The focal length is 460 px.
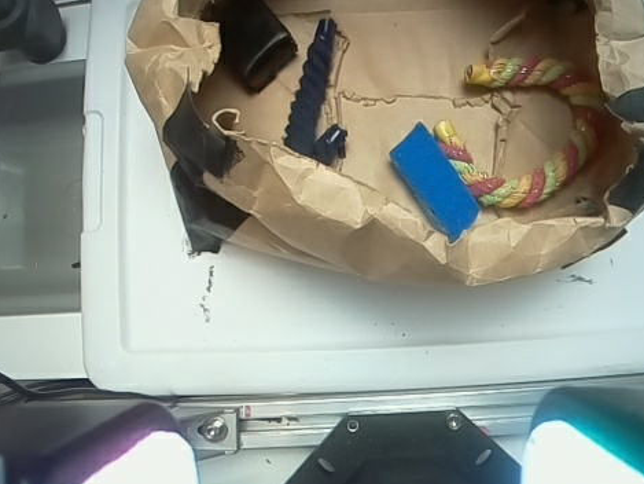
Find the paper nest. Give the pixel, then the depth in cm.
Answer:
[341, 215], 18.5 cm

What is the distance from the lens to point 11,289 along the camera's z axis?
1.100ft

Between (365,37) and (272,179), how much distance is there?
0.173m

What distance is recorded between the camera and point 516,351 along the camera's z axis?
0.906 feet

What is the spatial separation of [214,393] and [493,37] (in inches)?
11.70

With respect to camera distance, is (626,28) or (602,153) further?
(602,153)

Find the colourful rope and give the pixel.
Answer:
(541,173)

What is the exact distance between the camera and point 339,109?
0.995 feet

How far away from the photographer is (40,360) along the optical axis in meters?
0.306

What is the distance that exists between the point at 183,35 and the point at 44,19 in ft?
0.620

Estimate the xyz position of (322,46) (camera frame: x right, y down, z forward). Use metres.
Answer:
(0.000, -0.125, 0.294)

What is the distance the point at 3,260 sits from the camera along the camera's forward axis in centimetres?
34.0

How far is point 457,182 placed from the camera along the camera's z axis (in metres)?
0.275

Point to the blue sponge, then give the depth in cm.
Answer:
(433, 182), 27.6 cm

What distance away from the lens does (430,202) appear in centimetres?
27.4

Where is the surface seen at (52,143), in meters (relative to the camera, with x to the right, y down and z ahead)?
(-0.206, -0.075, 0.349)

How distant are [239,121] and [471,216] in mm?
163

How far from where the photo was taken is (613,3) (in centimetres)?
19.0
